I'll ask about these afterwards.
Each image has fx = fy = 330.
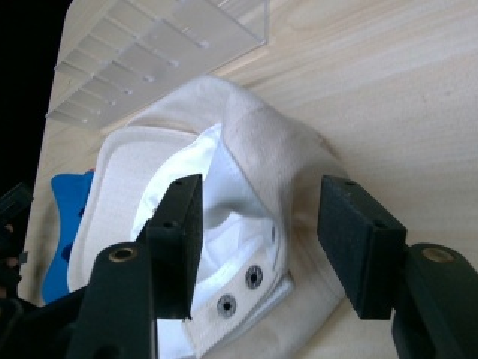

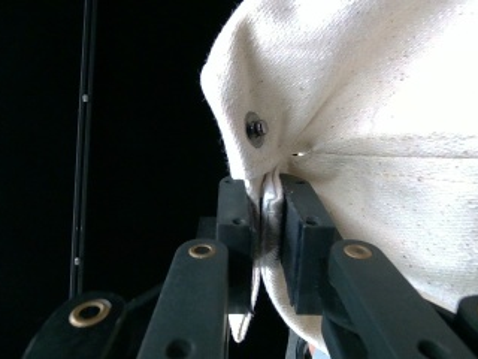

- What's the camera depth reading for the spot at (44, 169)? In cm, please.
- 101.9 cm
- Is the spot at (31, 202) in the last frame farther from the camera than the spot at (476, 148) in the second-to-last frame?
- yes
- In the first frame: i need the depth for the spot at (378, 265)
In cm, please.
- 7.2 cm
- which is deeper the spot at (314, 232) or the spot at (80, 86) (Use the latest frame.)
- the spot at (80, 86)
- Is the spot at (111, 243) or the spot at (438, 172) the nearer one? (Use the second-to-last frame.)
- the spot at (438, 172)
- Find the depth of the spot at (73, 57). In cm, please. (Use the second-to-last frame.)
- 38.2 cm
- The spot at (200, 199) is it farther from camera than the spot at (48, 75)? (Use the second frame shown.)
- yes
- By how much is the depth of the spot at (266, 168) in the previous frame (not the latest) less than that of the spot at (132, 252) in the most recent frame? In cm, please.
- 101.1 cm
